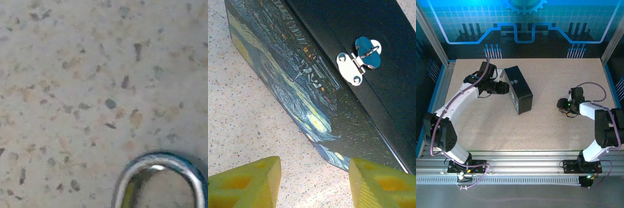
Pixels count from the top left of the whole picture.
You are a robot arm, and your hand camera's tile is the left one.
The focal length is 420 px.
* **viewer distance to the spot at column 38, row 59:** 5.0 inches.
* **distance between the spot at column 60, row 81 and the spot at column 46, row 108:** 0.3 inches.
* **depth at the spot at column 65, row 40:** 4.9 inches.
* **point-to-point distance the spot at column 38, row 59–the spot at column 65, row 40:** 0.4 inches.
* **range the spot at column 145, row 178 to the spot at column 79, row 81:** 1.3 inches.
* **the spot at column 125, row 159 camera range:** 4.3 inches.
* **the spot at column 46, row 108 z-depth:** 4.9 inches.
